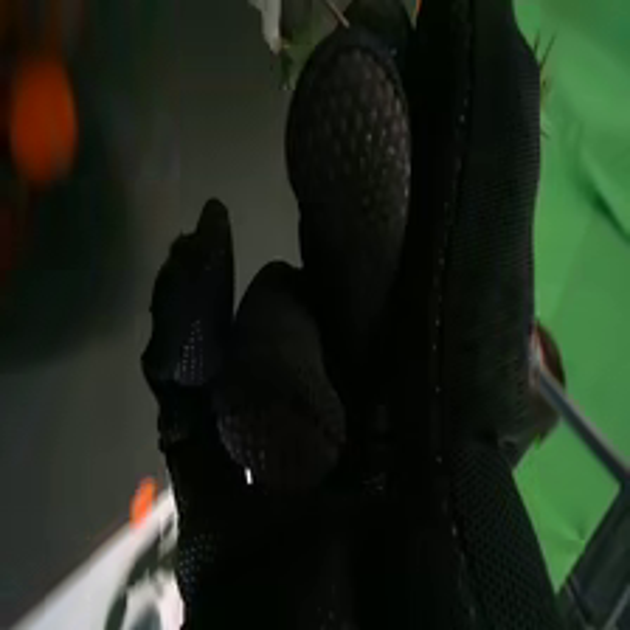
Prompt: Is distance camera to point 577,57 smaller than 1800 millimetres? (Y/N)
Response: Y

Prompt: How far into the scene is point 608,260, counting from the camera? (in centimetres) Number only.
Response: 112.0

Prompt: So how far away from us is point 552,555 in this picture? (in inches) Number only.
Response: 55.8

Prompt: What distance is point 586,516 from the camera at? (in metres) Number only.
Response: 1.392

